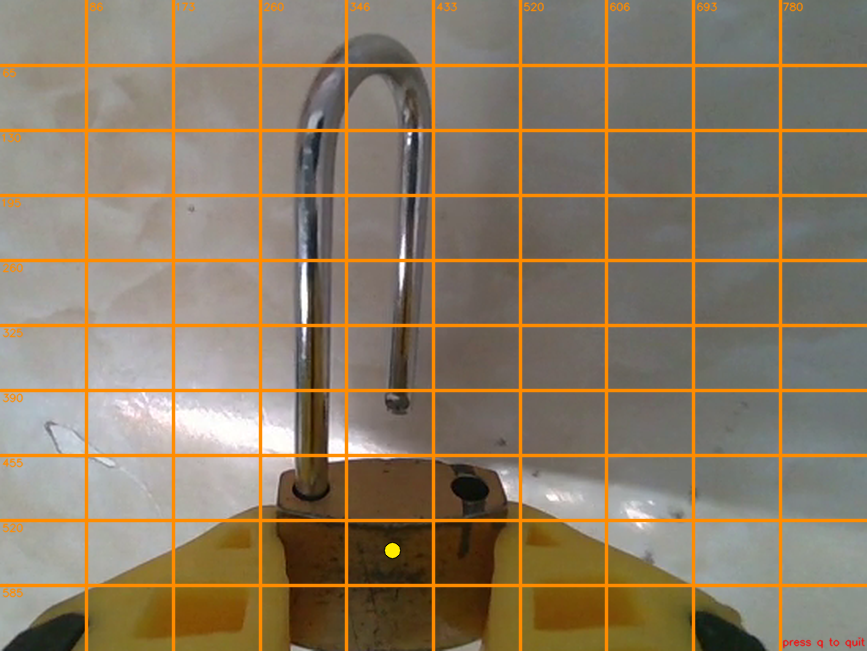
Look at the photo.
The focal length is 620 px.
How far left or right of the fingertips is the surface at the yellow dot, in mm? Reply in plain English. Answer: Seen from the wrist camera, the surface at the yellow dot is offset from the fingertips by 3 millimeters to the right.
